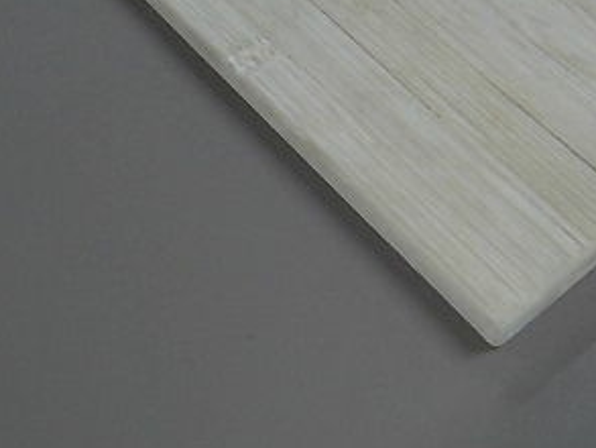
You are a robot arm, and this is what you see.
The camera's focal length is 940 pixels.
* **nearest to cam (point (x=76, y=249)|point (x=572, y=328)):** Point (x=572, y=328).
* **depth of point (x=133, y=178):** 369 millimetres.
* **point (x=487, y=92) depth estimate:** 335 millimetres.
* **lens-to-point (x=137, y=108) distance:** 384 millimetres.
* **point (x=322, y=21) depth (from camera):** 365 millimetres.
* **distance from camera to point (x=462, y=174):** 322 millimetres.
